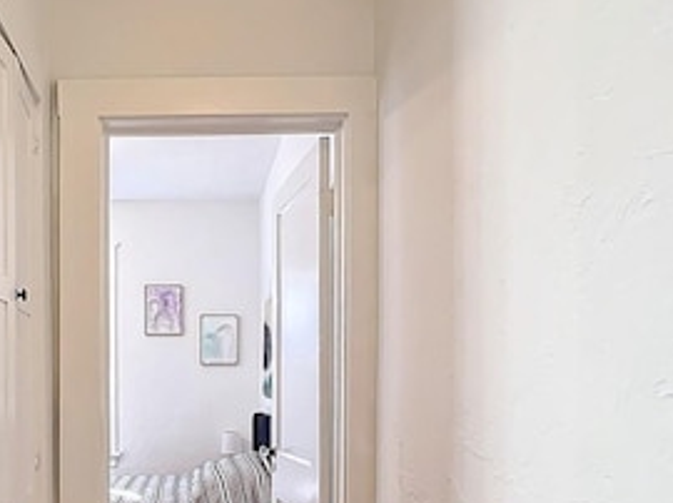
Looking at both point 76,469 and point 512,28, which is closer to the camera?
point 512,28

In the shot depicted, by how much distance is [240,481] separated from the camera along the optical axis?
172 inches

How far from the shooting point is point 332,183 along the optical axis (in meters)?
2.74

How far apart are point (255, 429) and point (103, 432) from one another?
3059 millimetres

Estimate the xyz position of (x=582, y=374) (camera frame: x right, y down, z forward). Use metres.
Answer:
(0.36, 0.19, 1.28)

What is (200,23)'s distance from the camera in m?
2.60

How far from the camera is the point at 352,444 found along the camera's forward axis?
8.07 feet

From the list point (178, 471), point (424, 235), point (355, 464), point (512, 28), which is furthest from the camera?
point (178, 471)

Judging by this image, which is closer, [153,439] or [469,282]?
[469,282]

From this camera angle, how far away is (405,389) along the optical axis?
218cm

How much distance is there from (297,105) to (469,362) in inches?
45.3

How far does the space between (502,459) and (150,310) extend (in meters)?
4.72

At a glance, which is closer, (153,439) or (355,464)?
(355,464)

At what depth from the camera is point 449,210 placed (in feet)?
6.25

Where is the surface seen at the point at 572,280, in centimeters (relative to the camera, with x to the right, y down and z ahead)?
(35, 5, 133)

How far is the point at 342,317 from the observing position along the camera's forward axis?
2554 millimetres

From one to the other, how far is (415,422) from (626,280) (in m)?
1.00

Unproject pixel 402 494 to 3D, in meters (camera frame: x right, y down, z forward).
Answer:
(0.17, 0.64, 2.16)

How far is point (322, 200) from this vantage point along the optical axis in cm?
282

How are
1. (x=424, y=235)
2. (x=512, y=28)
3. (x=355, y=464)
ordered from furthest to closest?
(x=355, y=464), (x=424, y=235), (x=512, y=28)

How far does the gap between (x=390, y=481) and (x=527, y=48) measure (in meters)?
1.23

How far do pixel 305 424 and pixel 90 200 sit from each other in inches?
42.9

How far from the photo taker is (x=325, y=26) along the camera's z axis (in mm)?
2665
